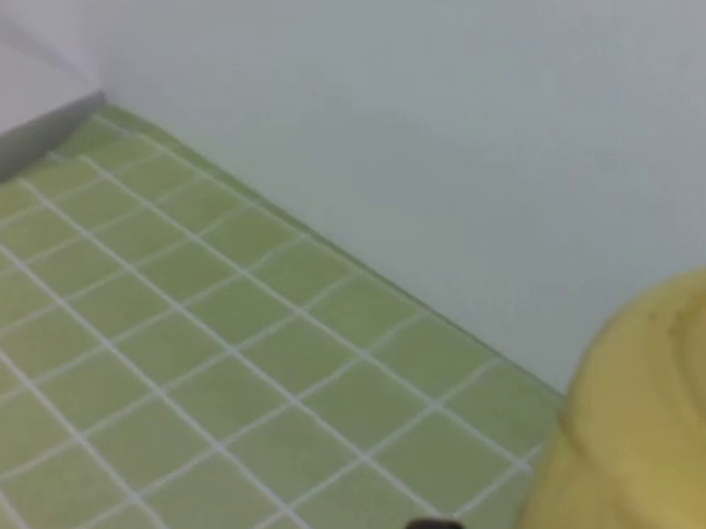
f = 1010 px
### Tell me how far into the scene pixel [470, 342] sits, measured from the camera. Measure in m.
0.471 m

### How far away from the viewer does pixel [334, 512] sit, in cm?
39.6 cm

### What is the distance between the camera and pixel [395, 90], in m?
0.427 m

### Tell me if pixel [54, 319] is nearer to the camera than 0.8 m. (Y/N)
Y

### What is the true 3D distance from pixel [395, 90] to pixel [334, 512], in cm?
17.5 cm

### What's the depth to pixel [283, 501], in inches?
15.9 in

